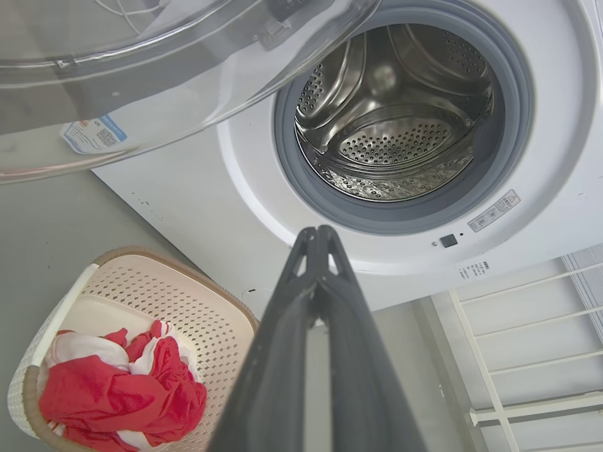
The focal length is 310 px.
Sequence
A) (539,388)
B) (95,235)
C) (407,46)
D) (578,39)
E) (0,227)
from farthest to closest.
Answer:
(539,388)
(407,46)
(95,235)
(0,227)
(578,39)

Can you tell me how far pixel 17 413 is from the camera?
30.1 cm

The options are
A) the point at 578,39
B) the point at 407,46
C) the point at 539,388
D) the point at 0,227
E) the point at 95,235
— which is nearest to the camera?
the point at 578,39

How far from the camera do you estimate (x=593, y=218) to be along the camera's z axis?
0.417m

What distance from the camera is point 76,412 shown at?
363mm

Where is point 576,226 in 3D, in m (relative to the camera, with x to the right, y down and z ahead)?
(0.415, 0.002, 0.428)

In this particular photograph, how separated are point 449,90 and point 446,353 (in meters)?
1.644

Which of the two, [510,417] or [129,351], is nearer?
[129,351]

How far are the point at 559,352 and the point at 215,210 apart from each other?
76.39 inches

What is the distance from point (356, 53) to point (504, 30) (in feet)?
1.386

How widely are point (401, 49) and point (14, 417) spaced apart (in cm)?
85.3

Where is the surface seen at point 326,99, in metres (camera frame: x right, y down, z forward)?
(0.063, -0.321, 0.768)

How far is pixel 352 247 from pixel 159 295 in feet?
1.078

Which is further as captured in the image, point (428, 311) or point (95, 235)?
point (428, 311)

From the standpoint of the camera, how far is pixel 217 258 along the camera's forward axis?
62.0 centimetres

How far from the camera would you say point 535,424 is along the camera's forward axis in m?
1.539

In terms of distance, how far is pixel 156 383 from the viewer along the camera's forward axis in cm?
43.1

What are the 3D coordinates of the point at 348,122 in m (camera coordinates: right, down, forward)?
(0.124, -0.274, 0.803)

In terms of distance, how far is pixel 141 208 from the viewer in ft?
1.886

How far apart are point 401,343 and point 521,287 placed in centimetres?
80.6

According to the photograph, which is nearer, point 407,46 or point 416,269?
point 416,269

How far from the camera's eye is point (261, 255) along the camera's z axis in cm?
58.7

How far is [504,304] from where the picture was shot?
171.5cm
